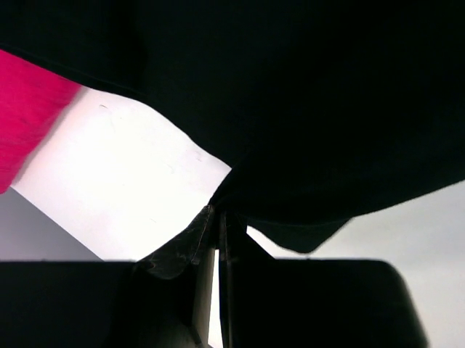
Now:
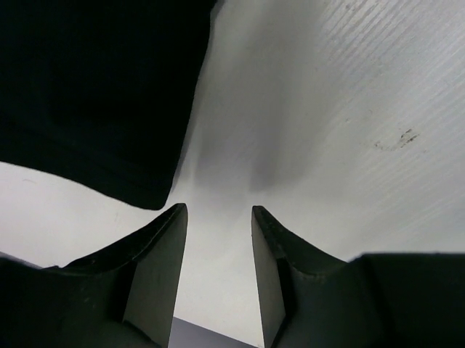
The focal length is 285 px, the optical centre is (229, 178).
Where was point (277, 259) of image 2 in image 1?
on the gripper
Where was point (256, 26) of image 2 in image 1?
[352, 219]
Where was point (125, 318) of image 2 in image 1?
on the gripper
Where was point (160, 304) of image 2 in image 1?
on the gripper
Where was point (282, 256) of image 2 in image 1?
on the gripper
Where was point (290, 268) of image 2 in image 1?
on the gripper
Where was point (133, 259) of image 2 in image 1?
on the gripper
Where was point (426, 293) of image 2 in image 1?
on the gripper
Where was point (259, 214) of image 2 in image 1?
on the gripper
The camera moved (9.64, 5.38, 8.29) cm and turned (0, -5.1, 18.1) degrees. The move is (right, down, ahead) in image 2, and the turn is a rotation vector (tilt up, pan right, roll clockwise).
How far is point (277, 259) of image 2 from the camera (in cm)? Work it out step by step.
In image 1: it moves with the camera, so can't triangulate
Depth by eye ≈ 7.8 cm
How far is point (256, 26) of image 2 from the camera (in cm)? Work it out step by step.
In image 1: (352, 219)
Lens distortion: small
Corrected for the turn = (352, 219) rotated by (0, 5.1, -18.1) degrees = (390, 175)
Shift in y = 175 - 26 = 149 px
Pixels from centre = 175 - 178 = -3 px
Depth = (focal length · move down - pixels from centre · move ahead) / shift = (285 · 5.38 - (-3) · 8.29) / 149 = (1533.3 - (-24.87)) / 149 = 1558.17 / 149 = 10.5 cm
